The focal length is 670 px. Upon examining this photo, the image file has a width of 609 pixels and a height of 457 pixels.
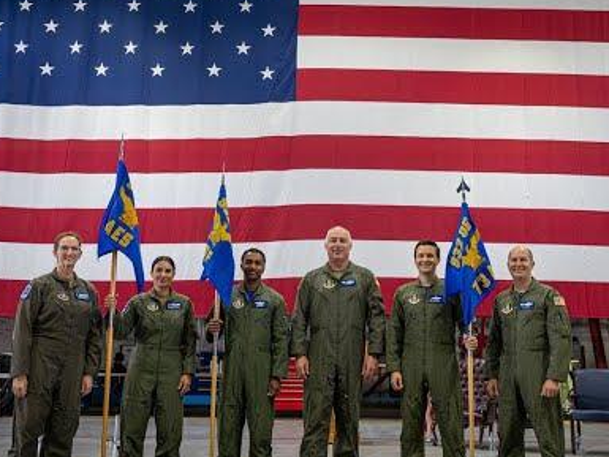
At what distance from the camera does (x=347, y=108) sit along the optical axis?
668 centimetres

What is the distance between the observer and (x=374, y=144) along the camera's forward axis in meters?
6.57

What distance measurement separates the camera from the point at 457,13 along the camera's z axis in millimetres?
6809

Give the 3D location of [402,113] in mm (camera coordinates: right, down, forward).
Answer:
(983, -1153, 6643)

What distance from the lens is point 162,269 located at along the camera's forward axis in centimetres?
403

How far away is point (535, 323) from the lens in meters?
3.72

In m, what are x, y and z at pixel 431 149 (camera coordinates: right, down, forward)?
(1.25, -0.78, 6.56)

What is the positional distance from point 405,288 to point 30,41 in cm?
519

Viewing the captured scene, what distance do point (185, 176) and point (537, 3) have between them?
3999mm

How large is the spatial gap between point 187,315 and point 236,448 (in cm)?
83

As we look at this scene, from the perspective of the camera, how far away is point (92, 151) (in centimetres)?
682

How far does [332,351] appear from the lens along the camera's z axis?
3.79 meters

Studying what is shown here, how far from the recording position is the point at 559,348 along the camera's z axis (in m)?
3.58

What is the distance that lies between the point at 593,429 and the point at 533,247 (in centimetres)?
378

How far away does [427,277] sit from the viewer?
395cm

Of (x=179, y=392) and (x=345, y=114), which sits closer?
(x=179, y=392)

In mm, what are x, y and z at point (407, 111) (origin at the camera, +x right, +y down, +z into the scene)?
(1032, -1170, 6649)

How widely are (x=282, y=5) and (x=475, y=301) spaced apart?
4270 mm

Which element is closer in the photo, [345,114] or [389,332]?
[389,332]

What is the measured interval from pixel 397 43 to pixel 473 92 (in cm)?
92
